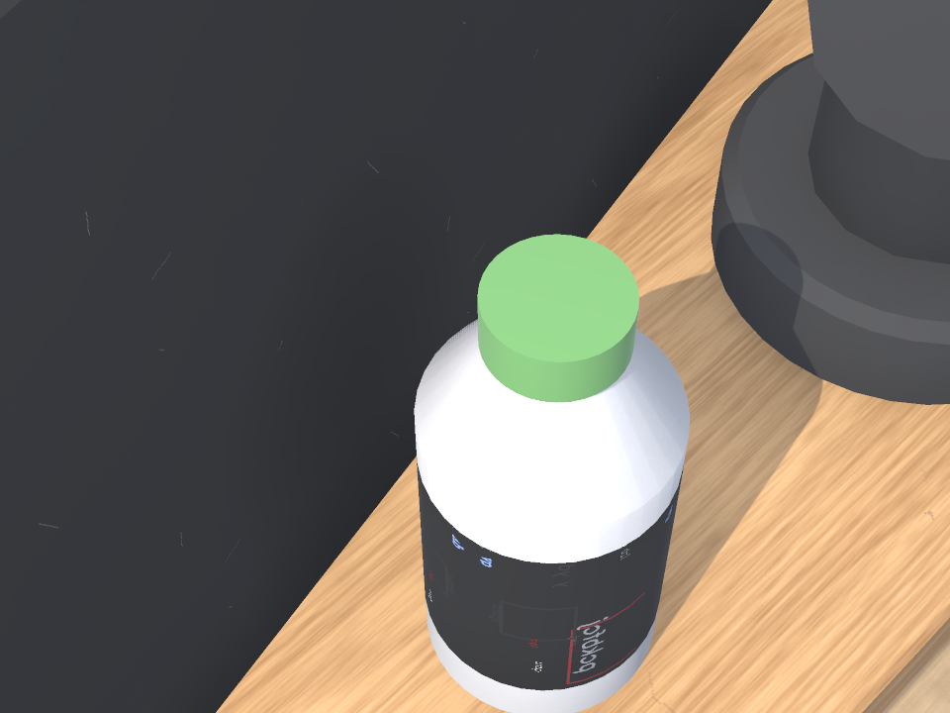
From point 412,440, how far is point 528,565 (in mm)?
100

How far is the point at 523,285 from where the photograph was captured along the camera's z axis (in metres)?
0.31

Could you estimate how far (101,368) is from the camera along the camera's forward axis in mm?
283

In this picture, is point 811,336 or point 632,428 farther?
point 811,336

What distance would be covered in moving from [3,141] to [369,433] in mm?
182

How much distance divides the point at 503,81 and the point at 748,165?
0.332ft

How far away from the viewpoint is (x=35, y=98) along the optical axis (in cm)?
23.5

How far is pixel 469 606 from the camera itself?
365 millimetres

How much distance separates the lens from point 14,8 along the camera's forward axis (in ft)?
0.73

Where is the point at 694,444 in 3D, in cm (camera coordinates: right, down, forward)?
(5.8, 2.3, 44.2)

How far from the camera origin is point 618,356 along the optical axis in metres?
0.31

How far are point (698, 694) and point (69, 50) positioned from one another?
234 mm

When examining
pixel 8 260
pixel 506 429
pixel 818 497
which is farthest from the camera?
pixel 818 497

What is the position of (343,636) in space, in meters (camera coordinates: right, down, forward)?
(-0.032, 0.068, 0.411)

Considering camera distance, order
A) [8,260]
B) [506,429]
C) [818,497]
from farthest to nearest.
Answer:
[818,497] → [506,429] → [8,260]

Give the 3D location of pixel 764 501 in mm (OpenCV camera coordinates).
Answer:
(74, 37, 432)

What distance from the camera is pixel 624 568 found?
1.142ft

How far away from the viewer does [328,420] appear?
1.241 ft

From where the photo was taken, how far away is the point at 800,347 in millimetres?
446

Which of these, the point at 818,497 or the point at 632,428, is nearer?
the point at 632,428

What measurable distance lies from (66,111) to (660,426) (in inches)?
5.47

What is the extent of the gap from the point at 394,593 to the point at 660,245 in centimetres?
13.3
